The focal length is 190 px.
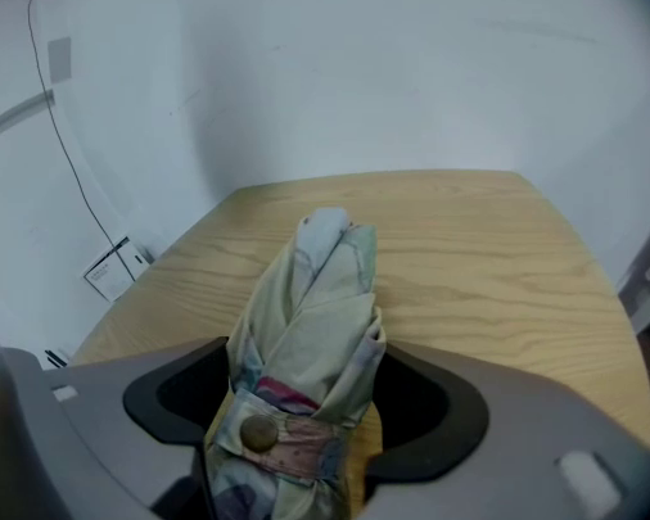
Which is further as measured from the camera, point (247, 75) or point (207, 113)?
point (207, 113)

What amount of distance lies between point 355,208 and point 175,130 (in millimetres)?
497

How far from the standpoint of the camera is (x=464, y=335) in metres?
0.126

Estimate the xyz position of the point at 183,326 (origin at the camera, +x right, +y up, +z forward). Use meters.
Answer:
(-0.149, -0.076, 0.170)

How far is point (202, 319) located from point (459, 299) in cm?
23.9

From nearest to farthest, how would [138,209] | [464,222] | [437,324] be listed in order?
[437,324], [464,222], [138,209]

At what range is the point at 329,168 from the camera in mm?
343

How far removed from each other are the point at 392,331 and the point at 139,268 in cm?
103.8

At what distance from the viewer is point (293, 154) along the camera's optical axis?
0.339 m

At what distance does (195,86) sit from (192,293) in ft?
1.395

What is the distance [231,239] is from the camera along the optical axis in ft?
0.879

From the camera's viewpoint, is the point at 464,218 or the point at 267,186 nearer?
the point at 464,218

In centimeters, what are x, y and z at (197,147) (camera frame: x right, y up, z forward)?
(-31.1, 27.9, 36.6)

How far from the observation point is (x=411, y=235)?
0.203 meters

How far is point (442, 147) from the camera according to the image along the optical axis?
26.0 centimetres

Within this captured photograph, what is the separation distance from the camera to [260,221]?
28.8cm

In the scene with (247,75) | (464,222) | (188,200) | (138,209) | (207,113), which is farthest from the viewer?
(138,209)

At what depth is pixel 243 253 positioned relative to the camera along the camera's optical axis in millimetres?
239

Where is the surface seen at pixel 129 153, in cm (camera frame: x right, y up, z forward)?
(-68.6, 37.3, 41.5)

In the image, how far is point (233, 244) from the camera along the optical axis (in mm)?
258

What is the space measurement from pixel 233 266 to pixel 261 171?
0.851 ft

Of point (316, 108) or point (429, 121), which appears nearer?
point (429, 121)

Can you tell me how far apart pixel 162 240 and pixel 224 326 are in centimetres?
88.4
